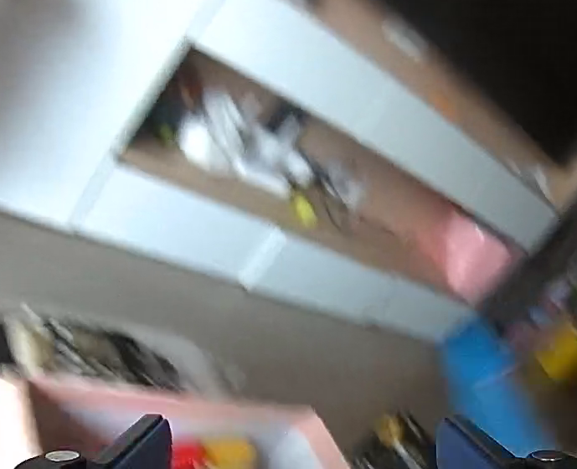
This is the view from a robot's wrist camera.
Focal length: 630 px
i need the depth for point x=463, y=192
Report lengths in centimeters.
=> About 206.6 centimeters.
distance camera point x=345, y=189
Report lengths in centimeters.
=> I'd say 219.4 centimeters.
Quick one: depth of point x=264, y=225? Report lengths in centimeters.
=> Somewhere near 176.1 centimeters.
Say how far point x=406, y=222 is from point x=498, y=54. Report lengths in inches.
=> Roughly 30.9 inches.
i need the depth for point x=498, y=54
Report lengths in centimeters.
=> It's roughly 187.5 centimeters from the lens.
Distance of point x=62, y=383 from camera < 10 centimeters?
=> no
